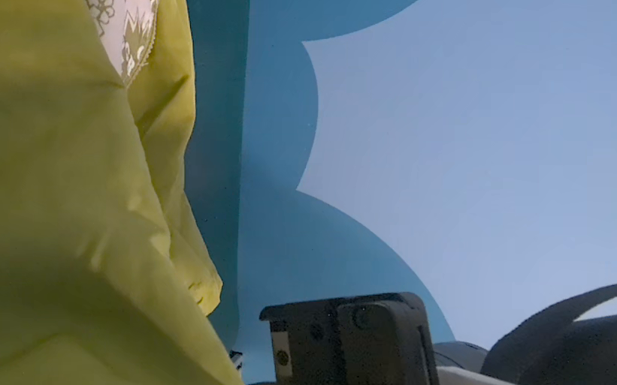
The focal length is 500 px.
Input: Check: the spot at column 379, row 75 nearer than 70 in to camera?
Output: yep
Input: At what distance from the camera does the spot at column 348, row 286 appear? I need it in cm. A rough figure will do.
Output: around 77 cm
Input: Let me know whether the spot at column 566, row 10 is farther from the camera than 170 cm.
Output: nope
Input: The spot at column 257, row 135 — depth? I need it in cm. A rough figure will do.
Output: around 77 cm
